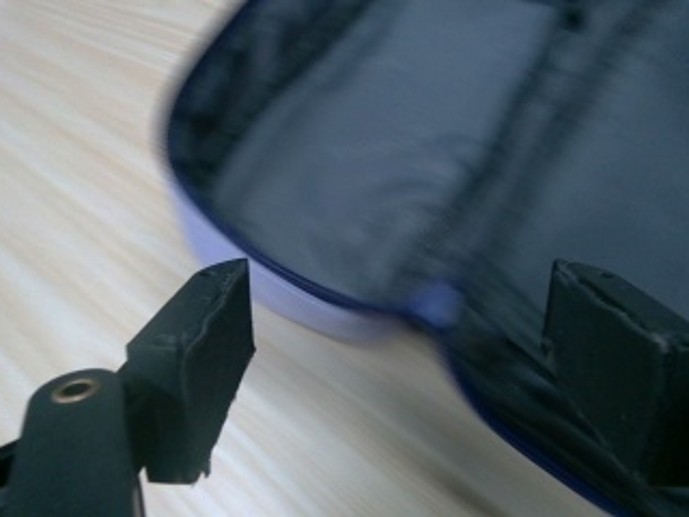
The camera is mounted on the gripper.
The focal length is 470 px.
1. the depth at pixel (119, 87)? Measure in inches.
10.4 inches.
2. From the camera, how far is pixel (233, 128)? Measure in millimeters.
226 millimeters.
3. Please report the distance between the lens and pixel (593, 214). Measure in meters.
0.177 meters.
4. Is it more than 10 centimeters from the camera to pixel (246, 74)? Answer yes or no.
Yes.
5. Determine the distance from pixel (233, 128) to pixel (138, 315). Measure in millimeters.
98 millimeters.
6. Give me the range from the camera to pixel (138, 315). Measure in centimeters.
18.8 centimeters.
